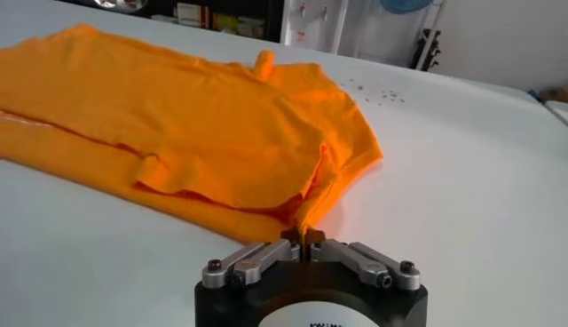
The distance from the camera to the point at [27, 163] comes out to 25.9cm.
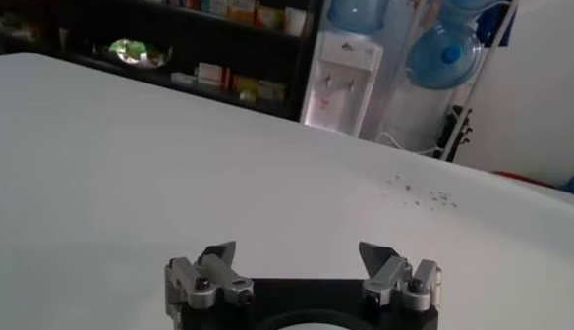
The distance from the camera to the point at [300, 55] comes out to 155.5cm.
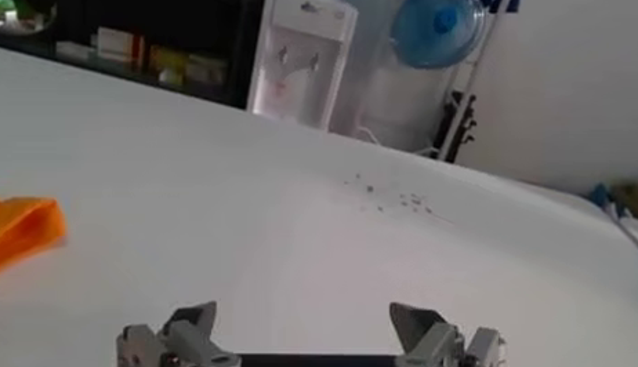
The distance from the camera to the point at [36, 315] comes out to 25.9cm.
